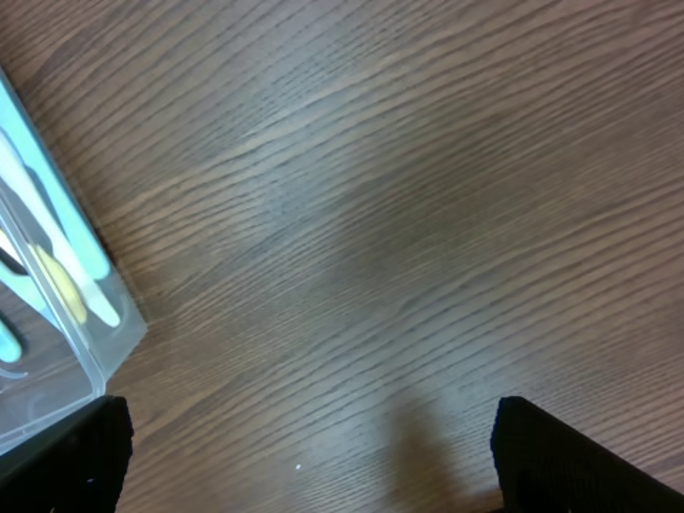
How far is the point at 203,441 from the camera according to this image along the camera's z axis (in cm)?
39.2

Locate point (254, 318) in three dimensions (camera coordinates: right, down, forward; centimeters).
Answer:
(-7.0, 4.9, 36.4)

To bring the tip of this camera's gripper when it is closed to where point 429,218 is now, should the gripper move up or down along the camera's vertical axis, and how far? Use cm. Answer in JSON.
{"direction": "up", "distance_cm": 6.2}

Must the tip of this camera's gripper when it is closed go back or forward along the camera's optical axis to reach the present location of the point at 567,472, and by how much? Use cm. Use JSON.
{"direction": "back", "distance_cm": 2.3}

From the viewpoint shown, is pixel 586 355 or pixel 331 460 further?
pixel 331 460

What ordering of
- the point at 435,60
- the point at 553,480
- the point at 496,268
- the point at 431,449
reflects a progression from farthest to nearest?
the point at 431,449 → the point at 496,268 → the point at 435,60 → the point at 553,480

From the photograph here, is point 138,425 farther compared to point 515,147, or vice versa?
point 138,425

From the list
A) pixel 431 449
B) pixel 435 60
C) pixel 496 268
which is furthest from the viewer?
pixel 431 449

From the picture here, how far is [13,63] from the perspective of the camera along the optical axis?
0.318m

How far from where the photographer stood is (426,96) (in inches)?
12.68

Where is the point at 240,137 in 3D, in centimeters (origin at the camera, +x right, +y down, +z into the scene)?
(-7.4, -8.6, 33.0)

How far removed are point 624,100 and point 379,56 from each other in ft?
0.545

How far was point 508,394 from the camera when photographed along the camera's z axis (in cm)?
37.6

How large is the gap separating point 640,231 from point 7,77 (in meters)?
0.473

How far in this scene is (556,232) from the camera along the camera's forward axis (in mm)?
344

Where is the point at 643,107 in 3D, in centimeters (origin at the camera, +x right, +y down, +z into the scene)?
(20.0, -10.0, 32.4)

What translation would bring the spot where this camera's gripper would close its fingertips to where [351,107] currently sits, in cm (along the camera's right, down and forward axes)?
(1.4, -13.9, 23.0)

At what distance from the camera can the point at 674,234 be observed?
0.344m

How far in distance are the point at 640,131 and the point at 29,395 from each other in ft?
1.677

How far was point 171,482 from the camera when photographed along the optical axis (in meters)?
0.403

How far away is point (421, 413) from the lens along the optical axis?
38.1cm

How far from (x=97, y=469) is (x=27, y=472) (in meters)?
0.021

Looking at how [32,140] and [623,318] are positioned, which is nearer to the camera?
[32,140]

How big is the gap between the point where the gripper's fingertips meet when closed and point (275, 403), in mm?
304

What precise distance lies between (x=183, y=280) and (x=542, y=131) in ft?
0.931

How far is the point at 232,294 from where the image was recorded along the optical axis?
35.9 centimetres

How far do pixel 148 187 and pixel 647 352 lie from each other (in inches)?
15.63
